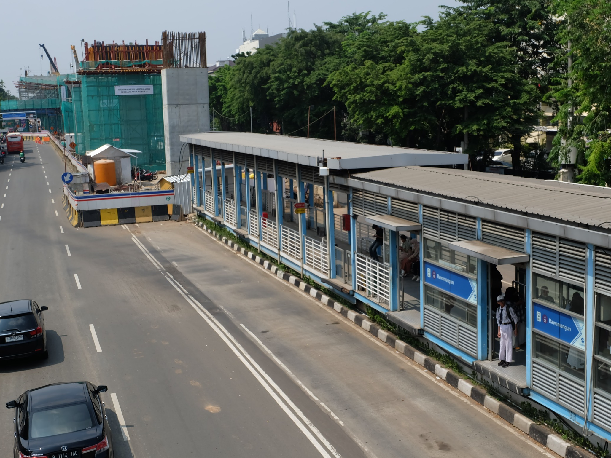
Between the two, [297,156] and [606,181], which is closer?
[297,156]

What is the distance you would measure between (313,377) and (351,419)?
199 cm

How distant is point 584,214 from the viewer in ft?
30.8

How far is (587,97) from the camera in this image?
23.1 m

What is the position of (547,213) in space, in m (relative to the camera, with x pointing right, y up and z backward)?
(3.52, 0.22, -9.72)

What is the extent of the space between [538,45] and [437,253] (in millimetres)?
29741

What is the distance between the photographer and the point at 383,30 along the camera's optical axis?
41.9 m

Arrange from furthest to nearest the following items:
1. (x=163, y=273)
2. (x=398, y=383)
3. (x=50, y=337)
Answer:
(x=163, y=273) > (x=50, y=337) > (x=398, y=383)

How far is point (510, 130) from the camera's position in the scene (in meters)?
34.5

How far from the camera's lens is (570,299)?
9.55m

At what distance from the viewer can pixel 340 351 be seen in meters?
14.4

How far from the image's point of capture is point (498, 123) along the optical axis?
109 ft

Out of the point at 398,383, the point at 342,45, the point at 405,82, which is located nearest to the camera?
the point at 398,383

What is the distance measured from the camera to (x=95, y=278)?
22.0 meters

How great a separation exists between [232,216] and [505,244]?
662 inches

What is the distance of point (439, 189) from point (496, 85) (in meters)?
22.6

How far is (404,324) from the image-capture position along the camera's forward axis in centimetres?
1383

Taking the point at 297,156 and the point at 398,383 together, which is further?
the point at 297,156

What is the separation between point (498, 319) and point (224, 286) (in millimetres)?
10922

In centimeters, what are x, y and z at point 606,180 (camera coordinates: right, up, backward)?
(1067, 172, -2360)

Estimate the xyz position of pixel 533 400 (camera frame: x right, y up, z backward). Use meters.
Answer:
(3.59, -2.71, -10.56)

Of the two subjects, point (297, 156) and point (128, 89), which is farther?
point (128, 89)

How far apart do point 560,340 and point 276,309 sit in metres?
9.14
